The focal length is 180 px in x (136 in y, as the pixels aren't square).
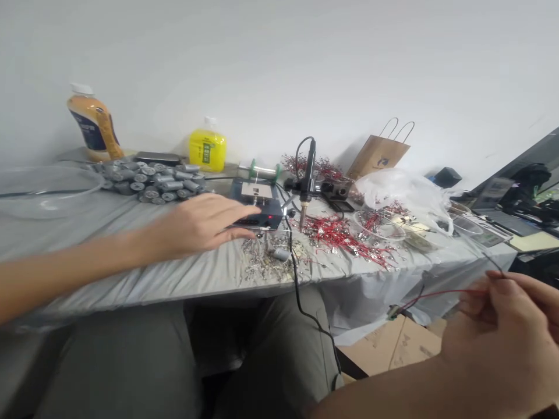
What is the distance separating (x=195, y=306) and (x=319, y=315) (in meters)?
0.710

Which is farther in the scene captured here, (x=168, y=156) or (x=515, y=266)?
(x=515, y=266)

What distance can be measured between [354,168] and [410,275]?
533 mm

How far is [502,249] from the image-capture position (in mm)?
611

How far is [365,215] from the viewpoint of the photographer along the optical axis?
0.497 meters

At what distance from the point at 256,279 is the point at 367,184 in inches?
17.51

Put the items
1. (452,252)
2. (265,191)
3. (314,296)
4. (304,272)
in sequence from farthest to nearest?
(452,252)
(314,296)
(265,191)
(304,272)

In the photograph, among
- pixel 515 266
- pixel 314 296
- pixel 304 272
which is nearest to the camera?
pixel 304 272

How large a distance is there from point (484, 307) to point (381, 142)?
67.9cm

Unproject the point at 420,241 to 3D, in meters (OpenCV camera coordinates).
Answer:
(0.403, 0.122, 0.487)

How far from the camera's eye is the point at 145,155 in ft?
1.992

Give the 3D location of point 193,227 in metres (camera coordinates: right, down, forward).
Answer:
(-0.098, 0.028, 0.225)

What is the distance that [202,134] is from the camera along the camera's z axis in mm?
529

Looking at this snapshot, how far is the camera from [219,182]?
57.0cm

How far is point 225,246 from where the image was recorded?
0.362 meters

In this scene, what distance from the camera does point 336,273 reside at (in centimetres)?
35.5

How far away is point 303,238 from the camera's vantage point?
1.389ft

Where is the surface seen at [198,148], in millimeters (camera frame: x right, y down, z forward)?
(-233, -235, 562)

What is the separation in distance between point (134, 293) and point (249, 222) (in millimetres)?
213

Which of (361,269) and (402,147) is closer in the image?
(361,269)

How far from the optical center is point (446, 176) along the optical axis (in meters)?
0.885

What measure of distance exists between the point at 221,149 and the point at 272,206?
0.320m
